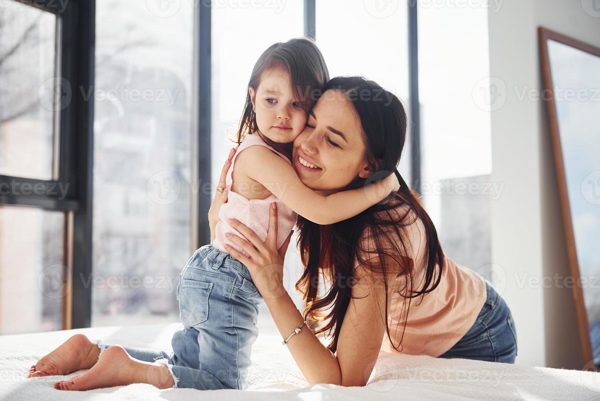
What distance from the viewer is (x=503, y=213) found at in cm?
272

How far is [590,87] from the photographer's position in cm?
288

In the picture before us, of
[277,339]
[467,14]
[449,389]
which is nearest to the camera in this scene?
[449,389]

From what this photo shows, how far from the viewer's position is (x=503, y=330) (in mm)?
1435

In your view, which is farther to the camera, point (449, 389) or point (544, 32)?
point (544, 32)

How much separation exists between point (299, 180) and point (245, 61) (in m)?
1.99

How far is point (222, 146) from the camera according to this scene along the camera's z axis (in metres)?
2.97

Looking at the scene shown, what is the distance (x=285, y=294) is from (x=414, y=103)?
244cm

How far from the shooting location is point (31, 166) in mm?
2490

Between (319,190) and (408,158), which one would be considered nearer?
(319,190)

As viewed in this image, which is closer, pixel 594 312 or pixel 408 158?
pixel 594 312

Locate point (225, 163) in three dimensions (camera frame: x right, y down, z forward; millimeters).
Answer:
(-213, -106, 1351)

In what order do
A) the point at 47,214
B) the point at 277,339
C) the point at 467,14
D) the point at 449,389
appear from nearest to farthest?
the point at 449,389 → the point at 277,339 → the point at 47,214 → the point at 467,14

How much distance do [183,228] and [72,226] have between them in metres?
0.62

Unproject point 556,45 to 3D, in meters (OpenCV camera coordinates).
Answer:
(1.51, -0.91, 2.78)

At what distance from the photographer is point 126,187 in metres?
2.75

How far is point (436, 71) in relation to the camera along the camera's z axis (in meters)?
3.22

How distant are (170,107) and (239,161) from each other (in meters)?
1.85

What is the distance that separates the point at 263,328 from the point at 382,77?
1783 mm

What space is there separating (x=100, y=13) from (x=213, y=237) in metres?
2.03

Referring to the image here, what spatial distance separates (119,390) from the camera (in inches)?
35.1

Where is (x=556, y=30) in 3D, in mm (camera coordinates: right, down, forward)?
(1539, -1021, 2840)

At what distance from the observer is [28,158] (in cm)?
247
